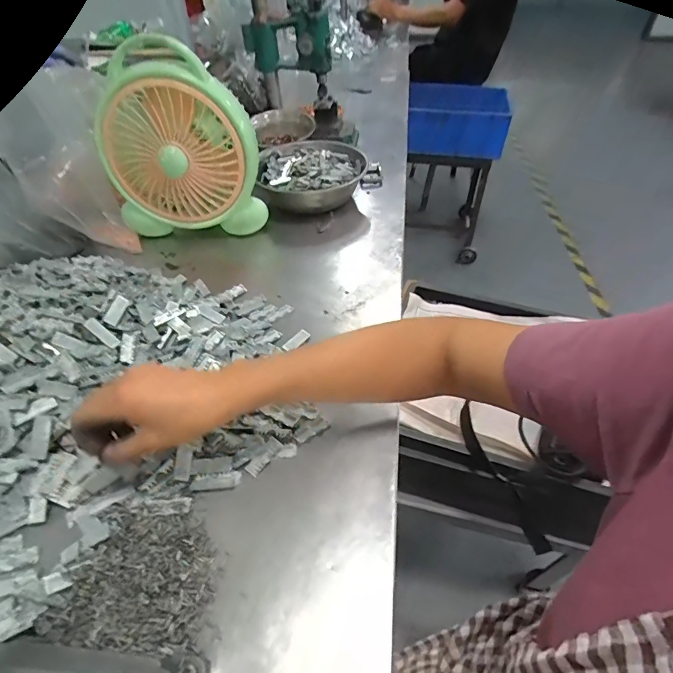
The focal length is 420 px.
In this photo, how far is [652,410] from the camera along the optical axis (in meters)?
0.205

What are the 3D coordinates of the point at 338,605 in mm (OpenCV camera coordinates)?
(1, 193, 298)

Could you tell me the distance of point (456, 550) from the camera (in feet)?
3.291

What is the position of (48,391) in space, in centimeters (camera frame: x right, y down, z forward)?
(-25.6, 4.9, 37.1)

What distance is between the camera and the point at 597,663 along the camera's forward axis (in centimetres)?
19.7

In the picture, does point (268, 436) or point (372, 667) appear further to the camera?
point (268, 436)

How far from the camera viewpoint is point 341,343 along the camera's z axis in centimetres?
33.1

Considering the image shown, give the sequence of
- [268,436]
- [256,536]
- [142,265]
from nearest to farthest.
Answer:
[256,536], [268,436], [142,265]

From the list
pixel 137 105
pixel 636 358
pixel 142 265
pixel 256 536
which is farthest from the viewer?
pixel 142 265

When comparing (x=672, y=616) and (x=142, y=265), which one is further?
(x=142, y=265)

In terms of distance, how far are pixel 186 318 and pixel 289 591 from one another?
287 millimetres

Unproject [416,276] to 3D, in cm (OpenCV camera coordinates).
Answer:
(41.6, -30.9, 214.7)

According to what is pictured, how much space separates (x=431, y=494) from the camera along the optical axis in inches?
28.30

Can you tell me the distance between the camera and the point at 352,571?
311 millimetres

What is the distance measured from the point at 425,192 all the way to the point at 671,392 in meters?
1.813

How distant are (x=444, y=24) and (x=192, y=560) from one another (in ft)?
5.459

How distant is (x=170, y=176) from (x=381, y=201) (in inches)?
13.00

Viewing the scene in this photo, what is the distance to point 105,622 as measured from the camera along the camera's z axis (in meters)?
0.278

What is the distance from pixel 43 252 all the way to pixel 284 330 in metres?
0.362

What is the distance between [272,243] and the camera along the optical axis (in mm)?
643

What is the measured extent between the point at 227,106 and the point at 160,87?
3.06 inches

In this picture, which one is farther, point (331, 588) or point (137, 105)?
point (137, 105)

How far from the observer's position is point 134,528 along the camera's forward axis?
0.330 m
